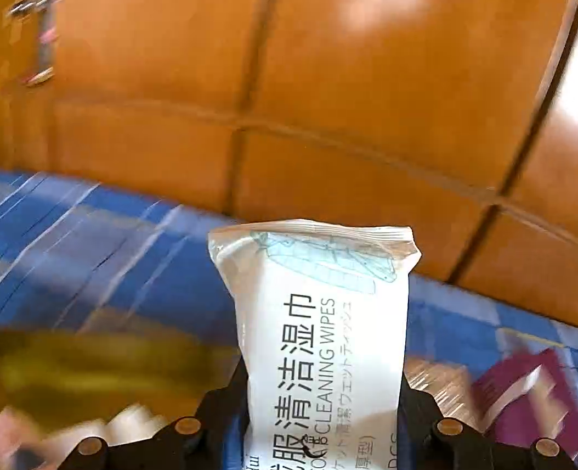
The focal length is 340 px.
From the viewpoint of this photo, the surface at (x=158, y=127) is 46.3 centimeters away.
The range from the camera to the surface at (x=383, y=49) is 35.2 centimeters.
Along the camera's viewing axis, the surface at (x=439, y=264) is 49.5 centimeters out.
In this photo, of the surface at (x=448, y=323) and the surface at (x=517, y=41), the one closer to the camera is the surface at (x=517, y=41).
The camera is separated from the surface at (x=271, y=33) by 36.7 centimeters.
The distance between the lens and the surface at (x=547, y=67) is 30.1 centimeters.
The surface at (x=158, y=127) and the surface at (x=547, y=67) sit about 54.7 centimeters from each other.
